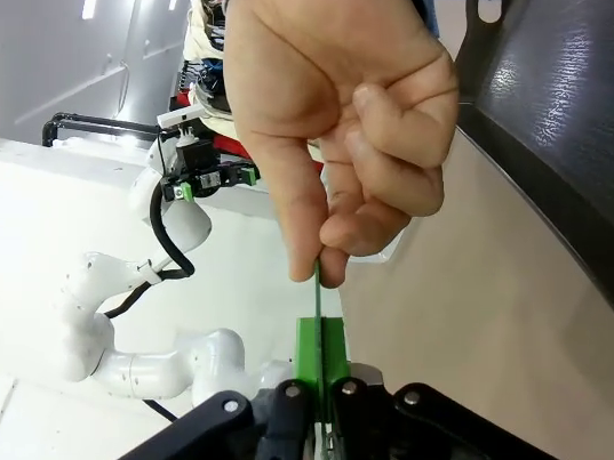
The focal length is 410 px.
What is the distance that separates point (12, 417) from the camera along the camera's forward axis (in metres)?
2.234

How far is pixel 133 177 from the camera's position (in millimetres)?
1841

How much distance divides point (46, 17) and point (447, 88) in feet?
9.089

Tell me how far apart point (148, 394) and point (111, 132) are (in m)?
1.593

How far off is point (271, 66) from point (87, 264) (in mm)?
752

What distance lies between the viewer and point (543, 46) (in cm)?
24.8

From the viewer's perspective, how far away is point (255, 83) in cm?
16.1

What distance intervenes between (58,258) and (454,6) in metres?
2.122

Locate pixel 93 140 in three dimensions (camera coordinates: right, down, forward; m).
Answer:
(-1.195, -0.495, 2.055)

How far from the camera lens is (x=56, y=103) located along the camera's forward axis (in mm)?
2485

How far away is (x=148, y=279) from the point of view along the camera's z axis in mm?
808

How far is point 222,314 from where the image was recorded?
2129 mm

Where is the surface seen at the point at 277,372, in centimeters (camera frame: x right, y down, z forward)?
(-6.5, 30.8, 85.1)

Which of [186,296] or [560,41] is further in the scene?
[186,296]

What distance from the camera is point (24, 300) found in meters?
2.058

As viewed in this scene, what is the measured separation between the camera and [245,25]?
15.0cm

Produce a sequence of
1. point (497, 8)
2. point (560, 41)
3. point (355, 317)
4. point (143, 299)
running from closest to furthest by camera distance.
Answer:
1. point (560, 41)
2. point (497, 8)
3. point (355, 317)
4. point (143, 299)

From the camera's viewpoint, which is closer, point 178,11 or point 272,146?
point 272,146

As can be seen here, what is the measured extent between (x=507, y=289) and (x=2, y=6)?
241.3 centimetres

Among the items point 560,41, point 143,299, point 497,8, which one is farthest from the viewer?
point 143,299

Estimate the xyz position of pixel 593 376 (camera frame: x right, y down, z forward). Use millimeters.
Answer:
(188, 97, 213)

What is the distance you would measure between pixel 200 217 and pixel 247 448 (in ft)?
2.377

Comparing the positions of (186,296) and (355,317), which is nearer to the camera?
(355,317)
